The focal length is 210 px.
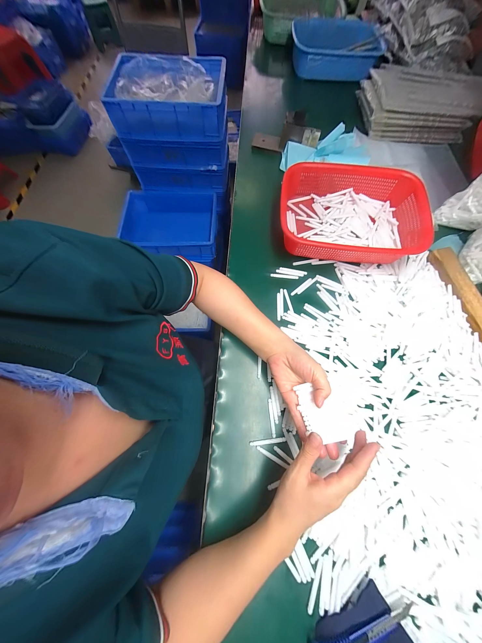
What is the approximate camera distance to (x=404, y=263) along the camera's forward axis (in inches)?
17.79

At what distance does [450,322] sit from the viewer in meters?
0.403

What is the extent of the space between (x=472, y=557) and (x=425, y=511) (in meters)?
0.073

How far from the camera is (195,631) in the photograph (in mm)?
220

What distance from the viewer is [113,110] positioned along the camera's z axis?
723 millimetres

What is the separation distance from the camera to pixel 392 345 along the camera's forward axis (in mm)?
392

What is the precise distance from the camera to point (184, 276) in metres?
0.317

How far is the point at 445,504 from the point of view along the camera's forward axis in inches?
12.05

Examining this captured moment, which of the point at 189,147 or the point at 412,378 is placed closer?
the point at 412,378

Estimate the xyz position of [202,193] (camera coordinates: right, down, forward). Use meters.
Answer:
(-0.181, -0.595, 0.961)

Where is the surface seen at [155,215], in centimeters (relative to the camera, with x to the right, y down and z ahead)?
(-42.1, -52.2, 101.3)

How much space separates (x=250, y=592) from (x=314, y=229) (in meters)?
0.577

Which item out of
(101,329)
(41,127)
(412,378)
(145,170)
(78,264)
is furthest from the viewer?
(41,127)

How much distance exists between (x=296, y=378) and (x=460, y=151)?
858 mm

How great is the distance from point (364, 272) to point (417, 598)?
49.9 centimetres

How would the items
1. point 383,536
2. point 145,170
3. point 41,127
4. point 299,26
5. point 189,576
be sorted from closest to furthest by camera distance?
point 189,576
point 383,536
point 299,26
point 145,170
point 41,127

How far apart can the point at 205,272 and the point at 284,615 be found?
1.639 feet

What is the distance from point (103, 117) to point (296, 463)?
1934 mm

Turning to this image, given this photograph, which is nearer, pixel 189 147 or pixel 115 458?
pixel 115 458

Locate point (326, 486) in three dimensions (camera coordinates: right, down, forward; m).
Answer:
(0.098, 0.189, 0.236)

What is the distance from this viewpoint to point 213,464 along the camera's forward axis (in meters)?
0.320

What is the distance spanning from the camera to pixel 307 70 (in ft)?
2.266

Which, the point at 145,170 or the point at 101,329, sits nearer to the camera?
the point at 101,329
